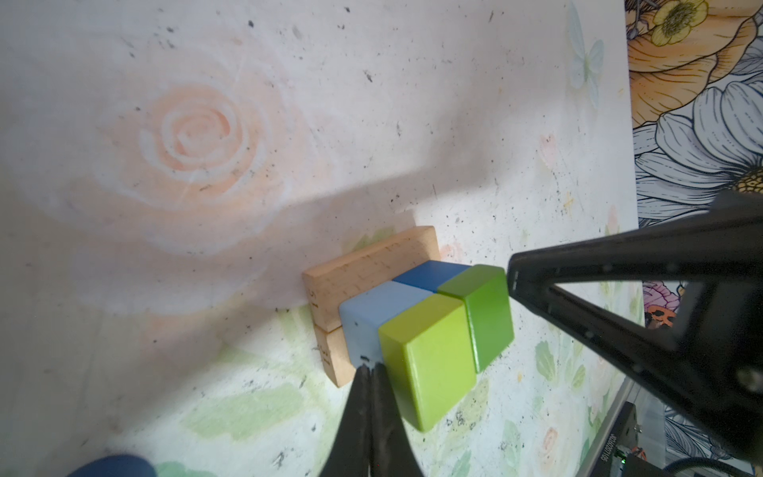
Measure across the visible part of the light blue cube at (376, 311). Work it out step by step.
Real size: about 3.5 cm
Opposite edges: (348, 350), (398, 283)
Apparent size = sqrt((398 - 348)^2 + (350 - 283)^2) = 84 px
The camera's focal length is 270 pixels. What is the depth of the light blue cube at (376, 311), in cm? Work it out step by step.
Depth = focal length * real size / apparent size = 270 * 3.5 / 84 = 11.2 cm
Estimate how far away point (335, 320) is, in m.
0.12
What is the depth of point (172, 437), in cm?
9.8
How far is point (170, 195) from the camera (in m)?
0.10
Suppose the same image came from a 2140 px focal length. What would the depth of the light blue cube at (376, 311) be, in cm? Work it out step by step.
Depth = focal length * real size / apparent size = 2140 * 3.5 / 84 = 89.2 cm
